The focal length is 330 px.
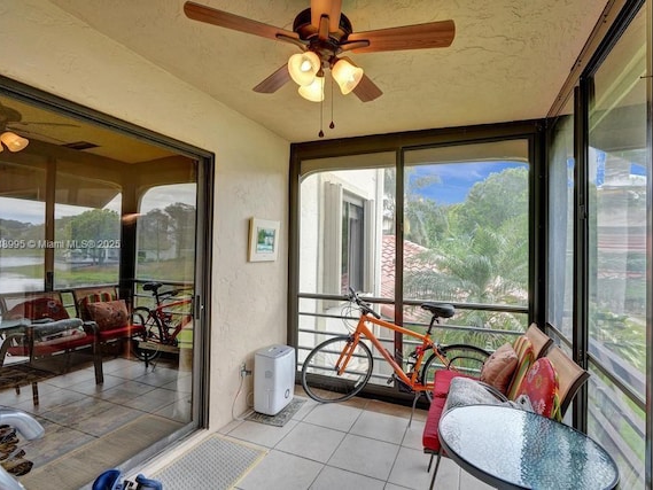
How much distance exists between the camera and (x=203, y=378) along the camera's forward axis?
8.56 ft

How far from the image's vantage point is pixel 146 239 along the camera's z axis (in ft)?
7.65

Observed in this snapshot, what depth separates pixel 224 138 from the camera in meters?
2.71

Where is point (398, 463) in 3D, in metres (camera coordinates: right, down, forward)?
(0.50, 1.49, 2.27)

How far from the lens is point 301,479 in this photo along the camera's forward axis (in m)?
2.11

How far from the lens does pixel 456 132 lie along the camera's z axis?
118 inches

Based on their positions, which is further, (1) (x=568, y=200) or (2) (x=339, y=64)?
(1) (x=568, y=200)

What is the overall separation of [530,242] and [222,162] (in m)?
2.65

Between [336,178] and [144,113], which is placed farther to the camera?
[336,178]

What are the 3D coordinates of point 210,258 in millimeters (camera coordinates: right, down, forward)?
(-891, 106, 2615)

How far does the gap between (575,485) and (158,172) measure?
268cm

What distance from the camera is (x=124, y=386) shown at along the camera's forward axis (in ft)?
7.54

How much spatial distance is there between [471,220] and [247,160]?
211 cm

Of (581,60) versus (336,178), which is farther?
(336,178)

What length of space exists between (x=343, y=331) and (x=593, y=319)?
292 centimetres

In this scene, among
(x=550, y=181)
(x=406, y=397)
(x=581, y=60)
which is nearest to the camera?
(x=581, y=60)

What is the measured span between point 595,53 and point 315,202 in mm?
2826

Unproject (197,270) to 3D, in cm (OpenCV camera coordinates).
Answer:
(-98, 19, 259)

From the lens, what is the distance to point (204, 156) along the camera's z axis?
2.57 m

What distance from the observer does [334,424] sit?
2783mm

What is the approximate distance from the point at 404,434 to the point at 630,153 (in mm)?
2361

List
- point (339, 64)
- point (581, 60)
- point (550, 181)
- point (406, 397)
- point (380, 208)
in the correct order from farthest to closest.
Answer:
point (380, 208) > point (406, 397) > point (550, 181) > point (581, 60) > point (339, 64)

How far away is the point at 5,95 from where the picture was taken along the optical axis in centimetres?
156
